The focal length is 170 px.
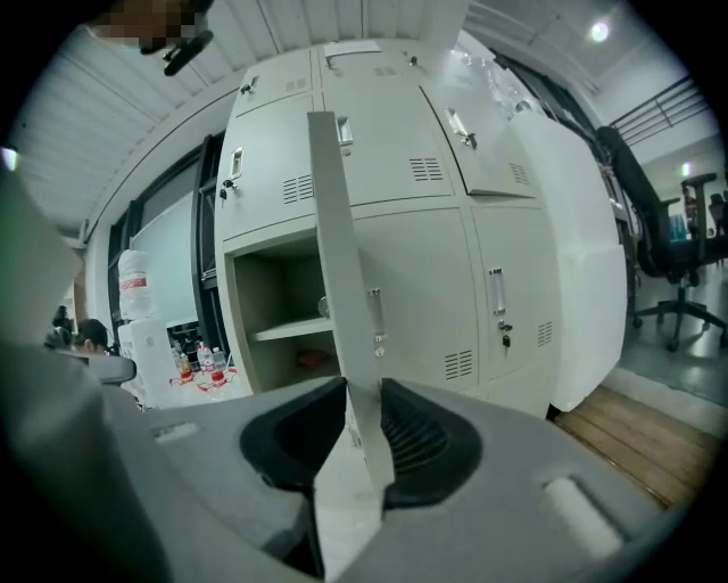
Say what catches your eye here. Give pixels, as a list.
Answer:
- office chair (676, 273)

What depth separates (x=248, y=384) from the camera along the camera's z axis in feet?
1.161

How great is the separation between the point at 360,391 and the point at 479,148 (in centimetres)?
57.0

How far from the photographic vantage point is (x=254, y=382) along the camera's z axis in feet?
1.205

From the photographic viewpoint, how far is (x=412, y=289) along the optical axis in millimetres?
344

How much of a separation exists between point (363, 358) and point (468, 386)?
399mm

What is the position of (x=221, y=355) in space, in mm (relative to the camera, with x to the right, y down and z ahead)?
(-1082, 482, 1038)

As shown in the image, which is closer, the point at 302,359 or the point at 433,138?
the point at 433,138

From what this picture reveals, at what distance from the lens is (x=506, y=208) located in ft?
1.094

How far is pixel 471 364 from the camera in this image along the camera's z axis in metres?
0.347

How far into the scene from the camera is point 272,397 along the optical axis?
0.222 feet

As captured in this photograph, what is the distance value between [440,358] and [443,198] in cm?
35.3

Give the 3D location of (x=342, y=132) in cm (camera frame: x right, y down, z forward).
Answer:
(-5.3, -39.2, 33.2)

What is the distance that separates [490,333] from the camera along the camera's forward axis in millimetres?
344

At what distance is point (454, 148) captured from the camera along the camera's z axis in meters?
0.324

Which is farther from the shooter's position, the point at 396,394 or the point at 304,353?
the point at 304,353

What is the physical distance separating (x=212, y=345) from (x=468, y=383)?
5.423 ft

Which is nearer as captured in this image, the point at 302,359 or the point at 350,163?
the point at 350,163
